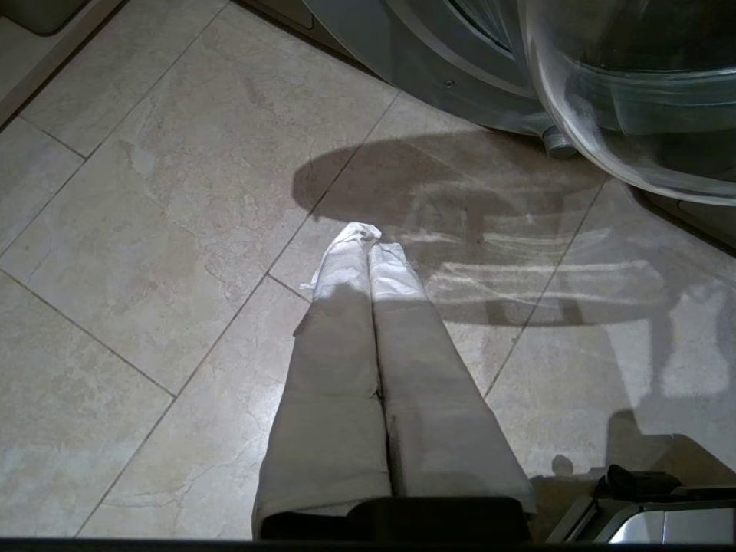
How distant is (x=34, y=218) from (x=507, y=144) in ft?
2.419

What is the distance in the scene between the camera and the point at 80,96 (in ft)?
2.573

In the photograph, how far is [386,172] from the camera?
0.765 metres

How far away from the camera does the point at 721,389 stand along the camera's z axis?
71.5cm

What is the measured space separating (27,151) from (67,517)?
557 mm

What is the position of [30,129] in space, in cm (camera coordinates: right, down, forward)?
(-55.0, -23.9, 76.1)

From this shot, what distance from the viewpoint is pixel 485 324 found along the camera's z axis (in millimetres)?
740

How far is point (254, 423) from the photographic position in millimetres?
661

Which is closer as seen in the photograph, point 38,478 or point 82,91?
point 38,478

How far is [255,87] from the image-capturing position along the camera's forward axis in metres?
0.802

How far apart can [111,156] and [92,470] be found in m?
0.469

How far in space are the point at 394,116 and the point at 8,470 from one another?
0.752m

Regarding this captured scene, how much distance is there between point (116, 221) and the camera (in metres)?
0.723

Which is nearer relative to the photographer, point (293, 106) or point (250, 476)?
point (250, 476)

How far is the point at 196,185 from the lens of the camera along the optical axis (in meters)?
0.747

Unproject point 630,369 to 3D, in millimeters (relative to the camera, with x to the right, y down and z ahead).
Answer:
(360, 129, 722)

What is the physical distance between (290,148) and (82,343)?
42.2cm

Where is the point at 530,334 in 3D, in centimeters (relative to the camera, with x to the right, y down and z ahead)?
(22.9, 8.3, 73.6)

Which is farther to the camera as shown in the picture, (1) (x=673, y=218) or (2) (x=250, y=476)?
(1) (x=673, y=218)

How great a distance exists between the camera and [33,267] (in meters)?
0.695

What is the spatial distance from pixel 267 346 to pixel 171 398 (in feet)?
0.492
